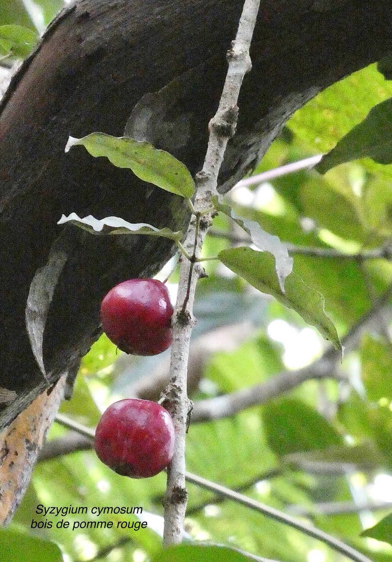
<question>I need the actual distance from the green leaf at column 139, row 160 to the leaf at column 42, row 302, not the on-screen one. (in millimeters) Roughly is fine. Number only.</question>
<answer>87</answer>
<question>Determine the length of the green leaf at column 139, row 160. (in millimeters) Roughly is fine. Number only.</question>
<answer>47</answer>
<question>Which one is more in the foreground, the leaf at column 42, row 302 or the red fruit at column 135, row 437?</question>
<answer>red fruit</answer>
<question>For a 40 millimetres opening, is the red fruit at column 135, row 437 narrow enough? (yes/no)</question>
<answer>Yes.</answer>
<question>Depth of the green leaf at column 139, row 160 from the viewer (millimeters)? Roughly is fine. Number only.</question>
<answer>377</answer>
